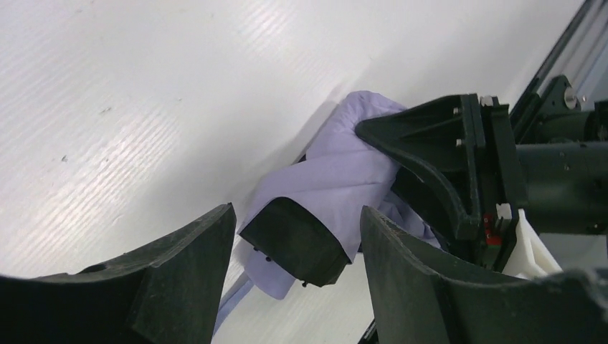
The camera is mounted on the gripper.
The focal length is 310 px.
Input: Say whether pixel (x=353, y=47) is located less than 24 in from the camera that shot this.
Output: Yes
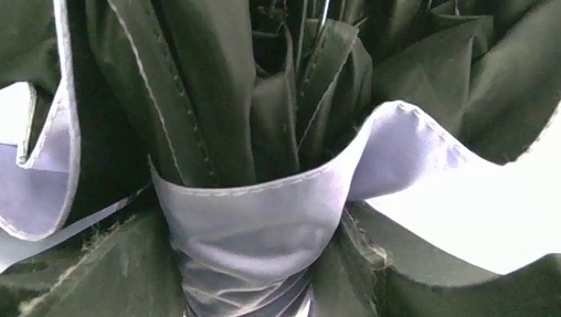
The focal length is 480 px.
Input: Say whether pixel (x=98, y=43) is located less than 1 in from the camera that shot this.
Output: No
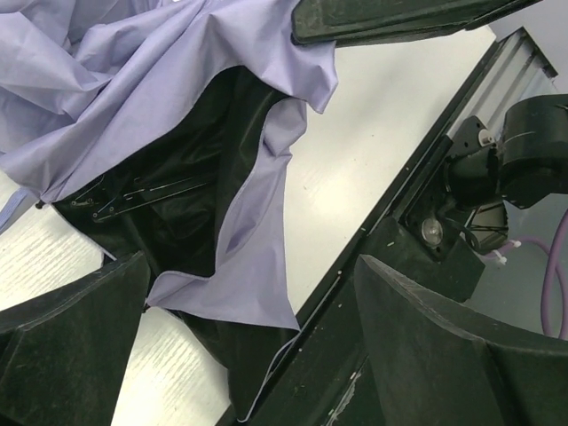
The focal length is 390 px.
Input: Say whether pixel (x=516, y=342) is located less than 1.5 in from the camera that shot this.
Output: No
